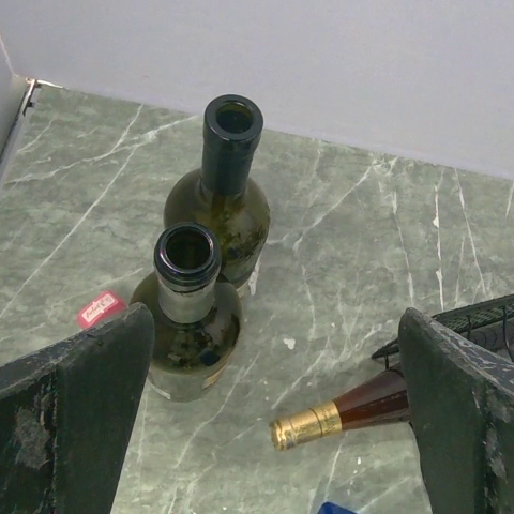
Operator: To move the brown wine bottle @ [372, 406] onto the spot of the dark bottle @ [192, 300] by the shortest path, which way does it go in the image, right or left?
Robot: left
Operator: Someone named the side of the dark bottle @ [192, 300] that the brown wine bottle @ [372, 406] is on and got it right. Which side did they name, left or right?
Robot: right
Operator: When rendering a z-buffer whose values increase with distance from the camera, which has the larger value, the dark bottle @ [192, 300] or the brown wine bottle @ [372, 406]?
Robot: the brown wine bottle
